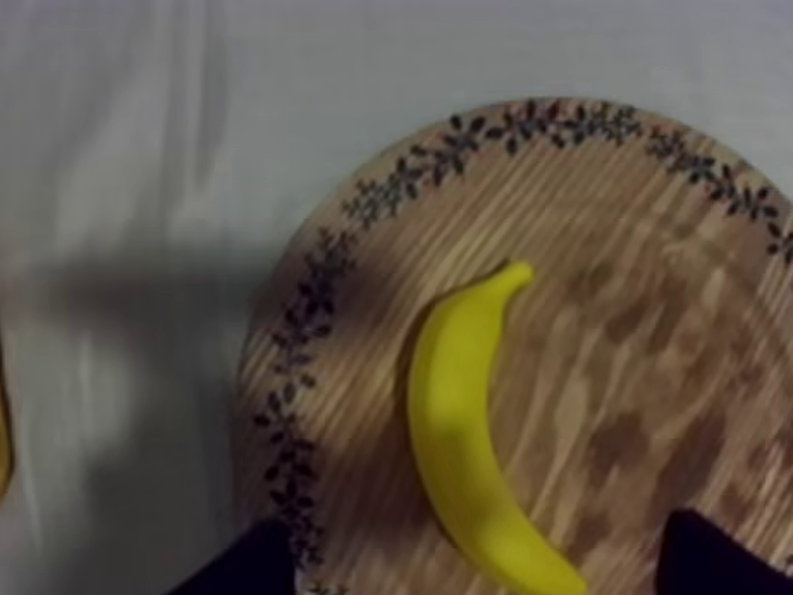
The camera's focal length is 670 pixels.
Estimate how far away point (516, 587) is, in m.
0.296
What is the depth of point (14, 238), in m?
0.305
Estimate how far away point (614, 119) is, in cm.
33.3
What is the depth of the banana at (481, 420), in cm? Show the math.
Physical size ≈ 14.2 cm
Opposite edges: (459, 291), (511, 589)
Size in the image = √((511 − 459)² + (589 − 291)²) = 303 px
Distance from the camera = focal length × physical size / size in the image = 670 × 14.2 / 303 = 31.4 cm
